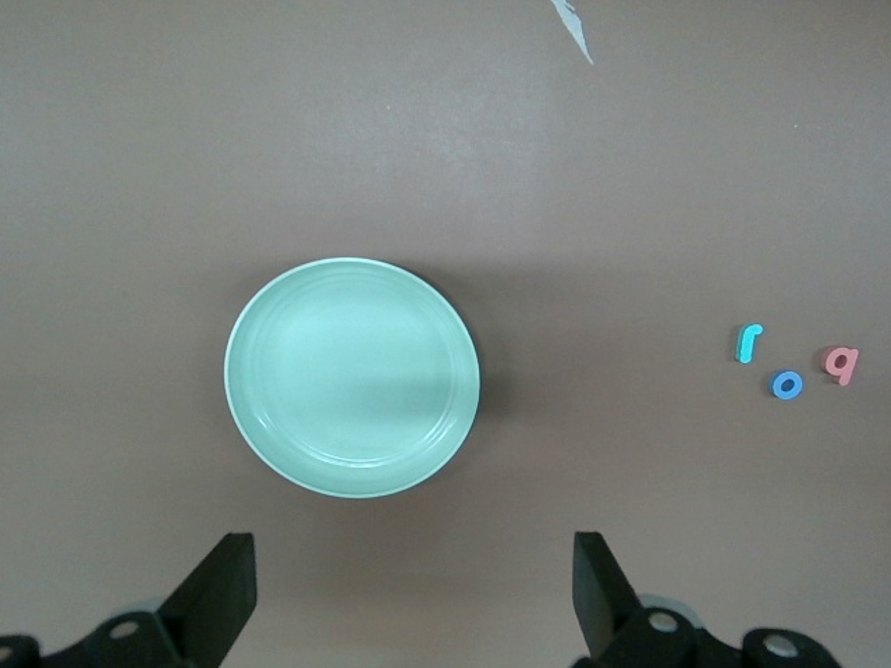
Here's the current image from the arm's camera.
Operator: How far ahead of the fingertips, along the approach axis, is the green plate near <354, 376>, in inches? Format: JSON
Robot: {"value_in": 11}
